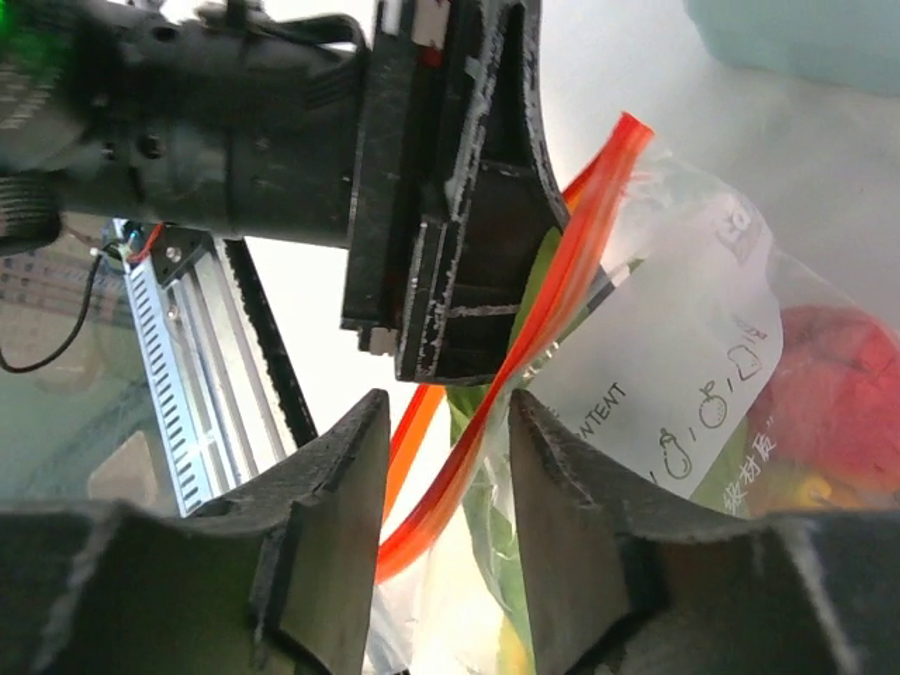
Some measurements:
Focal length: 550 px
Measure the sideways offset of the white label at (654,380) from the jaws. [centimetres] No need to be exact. right 6 cm
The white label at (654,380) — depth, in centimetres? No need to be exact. 16 cm
